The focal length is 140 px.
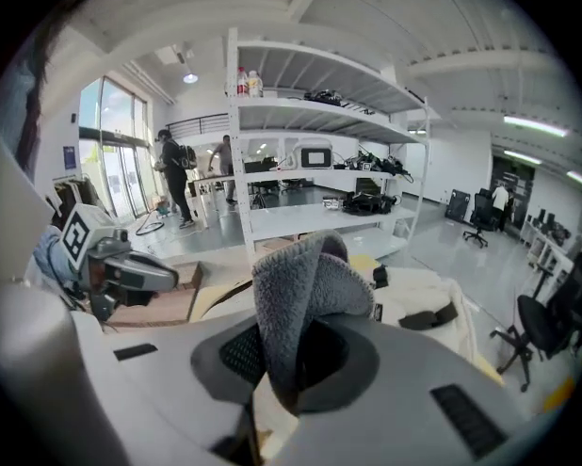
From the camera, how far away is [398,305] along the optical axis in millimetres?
190

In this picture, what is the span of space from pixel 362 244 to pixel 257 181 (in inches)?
58.47

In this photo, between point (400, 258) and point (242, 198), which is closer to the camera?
point (242, 198)

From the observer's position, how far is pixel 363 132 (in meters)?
1.21

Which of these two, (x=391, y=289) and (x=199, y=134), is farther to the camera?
(x=199, y=134)

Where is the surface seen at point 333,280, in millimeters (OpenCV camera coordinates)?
(26, 29, 83)

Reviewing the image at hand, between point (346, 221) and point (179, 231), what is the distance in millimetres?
2487

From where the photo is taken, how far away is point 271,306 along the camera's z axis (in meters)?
0.06

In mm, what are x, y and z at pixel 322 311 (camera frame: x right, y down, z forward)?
(20, 49, 82)

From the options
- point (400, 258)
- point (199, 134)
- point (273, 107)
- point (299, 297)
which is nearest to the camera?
point (299, 297)

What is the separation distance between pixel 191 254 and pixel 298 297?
5.793ft

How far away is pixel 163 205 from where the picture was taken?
3102 mm

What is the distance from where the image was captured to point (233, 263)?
158.3 cm

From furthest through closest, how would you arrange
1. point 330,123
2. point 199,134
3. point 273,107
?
point 199,134 > point 330,123 > point 273,107

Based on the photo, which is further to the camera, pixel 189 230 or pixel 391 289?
pixel 189 230

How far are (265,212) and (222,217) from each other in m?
1.53

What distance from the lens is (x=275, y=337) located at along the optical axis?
0.215 feet

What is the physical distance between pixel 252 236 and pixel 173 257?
1217mm

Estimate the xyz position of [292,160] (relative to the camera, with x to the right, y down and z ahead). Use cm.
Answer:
(1.2, -55.7, 102.7)

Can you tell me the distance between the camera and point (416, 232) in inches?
89.82

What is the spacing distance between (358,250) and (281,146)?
5.28m

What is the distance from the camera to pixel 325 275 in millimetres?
81

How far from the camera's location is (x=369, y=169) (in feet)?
3.57
